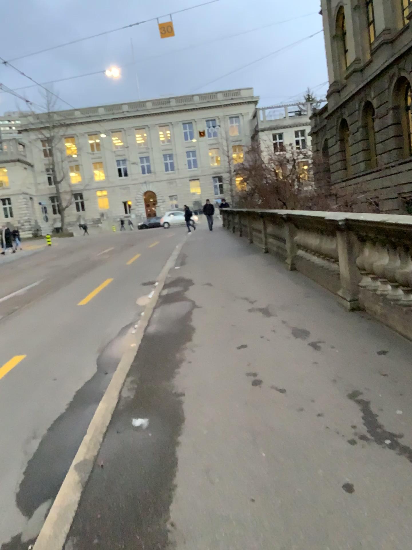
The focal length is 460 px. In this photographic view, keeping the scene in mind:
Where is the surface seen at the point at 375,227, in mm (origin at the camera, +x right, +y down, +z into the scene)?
(1728, -417, 4652)

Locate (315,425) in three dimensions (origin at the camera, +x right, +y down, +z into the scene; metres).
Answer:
(0.68, 0.96, 2.82)

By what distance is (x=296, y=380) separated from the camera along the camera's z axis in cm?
351

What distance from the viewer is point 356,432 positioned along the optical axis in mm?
2682

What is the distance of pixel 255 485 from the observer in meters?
2.35

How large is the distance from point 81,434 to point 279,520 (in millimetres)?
1757

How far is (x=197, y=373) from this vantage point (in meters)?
3.96

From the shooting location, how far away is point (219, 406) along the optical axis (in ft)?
10.8

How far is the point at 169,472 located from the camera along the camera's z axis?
2574 millimetres

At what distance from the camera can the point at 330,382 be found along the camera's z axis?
3377mm

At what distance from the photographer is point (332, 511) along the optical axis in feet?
6.85

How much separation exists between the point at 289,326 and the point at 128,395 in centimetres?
194

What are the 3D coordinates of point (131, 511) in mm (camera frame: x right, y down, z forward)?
(-372, 1215, 2305)

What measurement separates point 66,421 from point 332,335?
2.51m

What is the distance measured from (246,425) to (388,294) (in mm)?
2242

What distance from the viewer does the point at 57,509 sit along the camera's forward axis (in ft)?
7.92
